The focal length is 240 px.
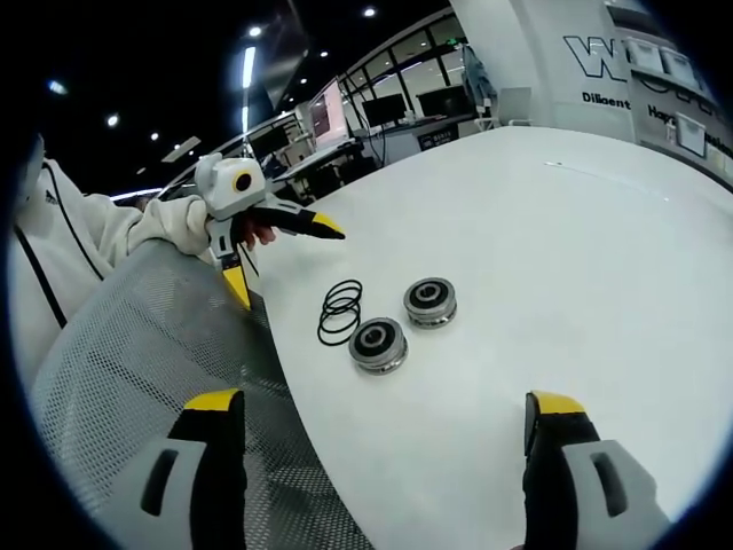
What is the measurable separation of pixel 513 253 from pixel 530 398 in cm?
16.4

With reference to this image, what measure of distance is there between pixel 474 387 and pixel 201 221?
0.356m

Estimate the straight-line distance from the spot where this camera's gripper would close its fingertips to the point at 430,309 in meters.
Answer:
0.076

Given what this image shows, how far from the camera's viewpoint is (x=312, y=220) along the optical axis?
29.3cm

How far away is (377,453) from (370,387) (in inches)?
1.97

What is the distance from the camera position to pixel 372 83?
348.3cm

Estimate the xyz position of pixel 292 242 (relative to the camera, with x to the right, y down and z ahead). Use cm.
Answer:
(-16.7, -7.8, 45.6)

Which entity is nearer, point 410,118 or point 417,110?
point 410,118

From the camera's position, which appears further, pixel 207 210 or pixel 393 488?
pixel 207 210

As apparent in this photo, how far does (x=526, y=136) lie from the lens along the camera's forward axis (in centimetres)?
61.4

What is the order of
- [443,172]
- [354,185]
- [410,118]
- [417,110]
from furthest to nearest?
[417,110] > [410,118] > [354,185] > [443,172]

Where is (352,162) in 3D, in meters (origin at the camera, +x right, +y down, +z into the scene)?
(-0.276, -1.325, 2.455)

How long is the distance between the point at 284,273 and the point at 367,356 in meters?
0.247

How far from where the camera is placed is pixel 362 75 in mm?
3434

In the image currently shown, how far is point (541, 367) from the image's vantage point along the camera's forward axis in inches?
4.93

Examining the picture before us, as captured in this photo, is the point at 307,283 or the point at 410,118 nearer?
the point at 307,283

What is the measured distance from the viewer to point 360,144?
775mm

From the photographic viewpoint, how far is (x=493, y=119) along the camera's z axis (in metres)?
1.764

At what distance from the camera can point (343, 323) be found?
226mm

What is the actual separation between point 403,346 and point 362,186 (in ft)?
1.734

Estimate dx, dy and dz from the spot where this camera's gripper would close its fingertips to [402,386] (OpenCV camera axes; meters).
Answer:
(0.013, 0.010, 0.030)

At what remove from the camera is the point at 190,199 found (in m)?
0.260

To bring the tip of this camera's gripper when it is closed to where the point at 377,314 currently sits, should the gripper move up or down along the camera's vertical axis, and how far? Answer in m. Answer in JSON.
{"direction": "up", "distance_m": 0.032}

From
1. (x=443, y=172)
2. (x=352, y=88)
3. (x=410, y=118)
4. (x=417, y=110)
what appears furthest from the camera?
(x=352, y=88)

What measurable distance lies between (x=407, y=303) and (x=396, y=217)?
0.710 ft

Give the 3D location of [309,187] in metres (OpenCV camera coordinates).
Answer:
(-1.060, -1.486, 3.523)

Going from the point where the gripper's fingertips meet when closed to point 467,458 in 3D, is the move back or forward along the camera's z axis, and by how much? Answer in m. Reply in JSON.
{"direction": "back", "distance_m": 0.023}
